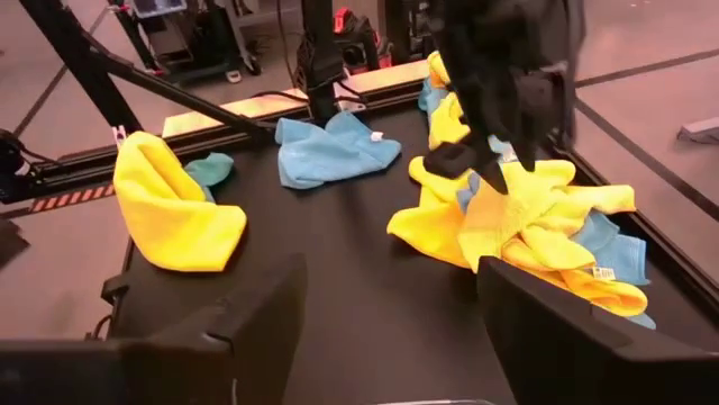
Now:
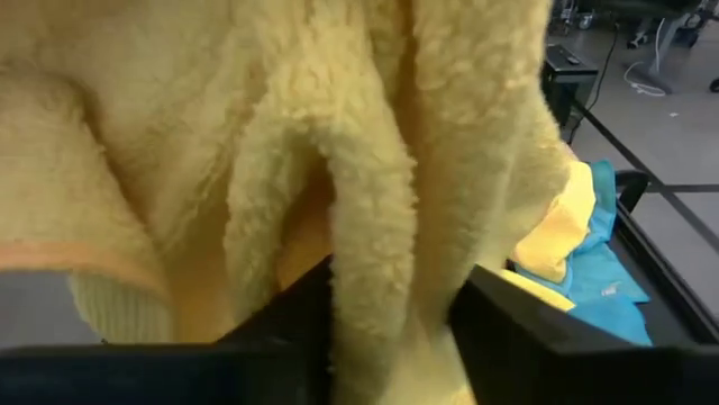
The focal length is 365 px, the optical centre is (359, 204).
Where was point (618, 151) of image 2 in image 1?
hidden
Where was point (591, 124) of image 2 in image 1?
hidden
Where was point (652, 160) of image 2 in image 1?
hidden
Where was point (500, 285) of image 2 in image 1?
on the gripper
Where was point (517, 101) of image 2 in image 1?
out of view
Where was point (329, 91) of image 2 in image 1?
out of view
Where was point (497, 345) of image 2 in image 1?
on the gripper
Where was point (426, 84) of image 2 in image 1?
out of view
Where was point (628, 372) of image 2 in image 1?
on the gripper
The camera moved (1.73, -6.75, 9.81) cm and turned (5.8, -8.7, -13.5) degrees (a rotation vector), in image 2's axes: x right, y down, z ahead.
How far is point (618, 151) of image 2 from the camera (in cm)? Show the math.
In image 1: hidden, so can't triangulate
Depth by eye ≈ 221.8 cm
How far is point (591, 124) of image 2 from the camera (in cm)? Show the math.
In image 1: hidden, so can't triangulate
Depth by eye ≈ 247.1 cm
